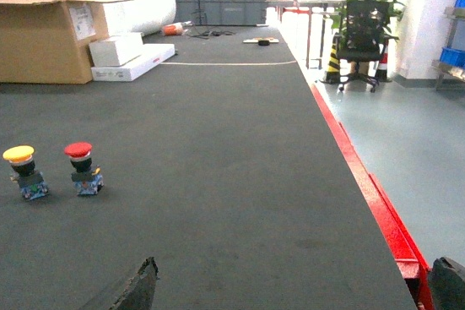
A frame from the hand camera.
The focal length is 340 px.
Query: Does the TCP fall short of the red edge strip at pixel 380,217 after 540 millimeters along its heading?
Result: No.
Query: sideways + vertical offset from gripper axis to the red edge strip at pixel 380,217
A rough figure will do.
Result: Right by 16 centimeters, then down by 21 centimeters.
